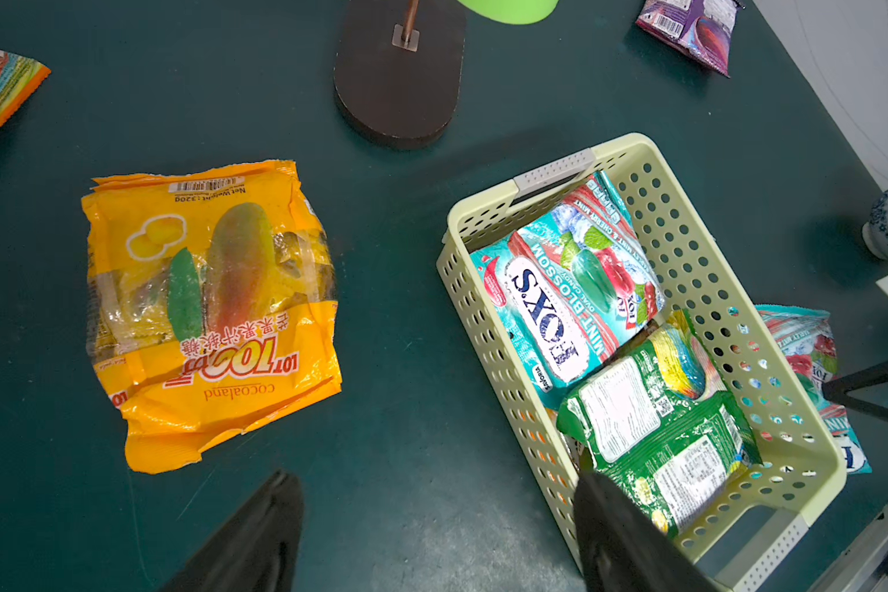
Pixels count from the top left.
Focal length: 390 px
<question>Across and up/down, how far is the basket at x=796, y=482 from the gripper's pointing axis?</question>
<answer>right: 26.9 centimetres; down: 17.6 centimetres</answer>
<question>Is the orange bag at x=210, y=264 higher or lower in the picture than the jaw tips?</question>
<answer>higher</answer>
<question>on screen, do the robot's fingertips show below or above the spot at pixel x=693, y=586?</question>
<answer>above</answer>
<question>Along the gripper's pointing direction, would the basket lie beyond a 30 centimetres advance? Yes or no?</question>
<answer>no</answer>
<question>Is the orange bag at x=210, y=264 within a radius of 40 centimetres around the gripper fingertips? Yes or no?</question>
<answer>yes</answer>
